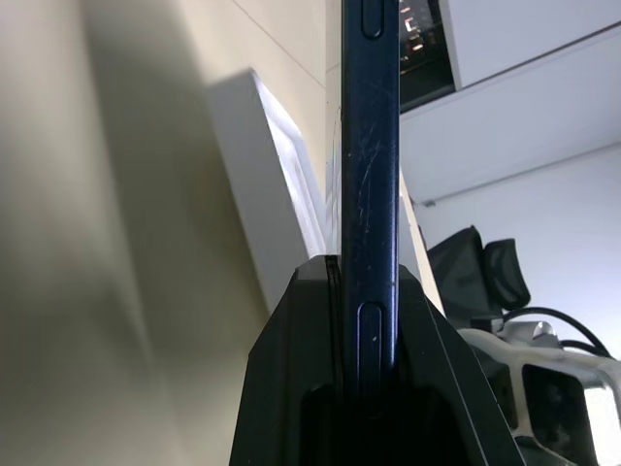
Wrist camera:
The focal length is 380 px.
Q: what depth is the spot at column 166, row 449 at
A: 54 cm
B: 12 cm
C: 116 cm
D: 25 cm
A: B
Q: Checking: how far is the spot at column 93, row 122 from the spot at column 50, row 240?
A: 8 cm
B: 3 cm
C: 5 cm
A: C
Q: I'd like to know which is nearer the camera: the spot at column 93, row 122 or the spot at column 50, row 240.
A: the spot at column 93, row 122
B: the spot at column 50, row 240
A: B
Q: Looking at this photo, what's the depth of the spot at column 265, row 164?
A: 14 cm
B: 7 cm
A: A
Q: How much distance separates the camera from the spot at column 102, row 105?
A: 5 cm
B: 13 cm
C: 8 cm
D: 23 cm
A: B
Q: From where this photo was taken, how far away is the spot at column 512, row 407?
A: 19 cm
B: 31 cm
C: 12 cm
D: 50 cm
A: A
